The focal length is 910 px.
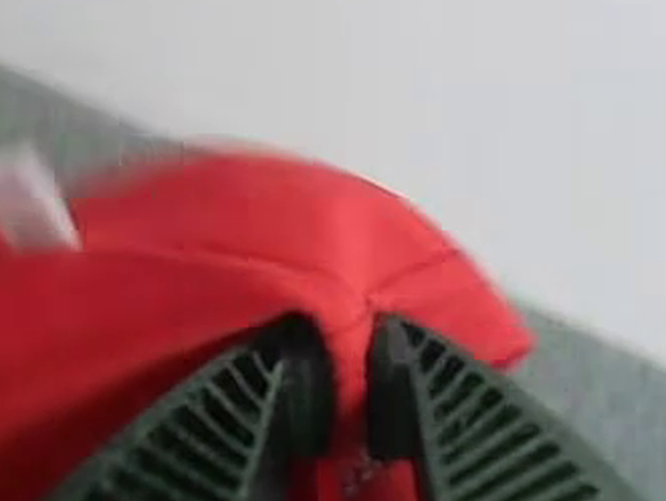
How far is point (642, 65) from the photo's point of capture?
1.192 feet

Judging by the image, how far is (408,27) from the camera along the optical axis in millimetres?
382

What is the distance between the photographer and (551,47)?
370 millimetres

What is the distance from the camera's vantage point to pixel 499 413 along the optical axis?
104 mm

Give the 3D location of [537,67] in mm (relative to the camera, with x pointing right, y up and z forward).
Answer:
(87, 78, 376)

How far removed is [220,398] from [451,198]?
318mm

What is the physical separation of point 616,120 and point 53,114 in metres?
0.250

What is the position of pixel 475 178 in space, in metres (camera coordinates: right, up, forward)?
(0.064, 0.032, 0.410)

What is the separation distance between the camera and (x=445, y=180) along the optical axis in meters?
0.414

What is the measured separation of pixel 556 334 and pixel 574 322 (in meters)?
0.016

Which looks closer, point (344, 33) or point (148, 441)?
point (148, 441)

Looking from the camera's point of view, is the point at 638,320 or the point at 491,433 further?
the point at 638,320

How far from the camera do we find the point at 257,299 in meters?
0.135

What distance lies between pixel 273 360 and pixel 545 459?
4.0 centimetres

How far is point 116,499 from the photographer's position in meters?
0.093

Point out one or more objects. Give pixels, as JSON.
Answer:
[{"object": "red shirt", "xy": [41, 328]}]

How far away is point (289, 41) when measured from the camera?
399 millimetres
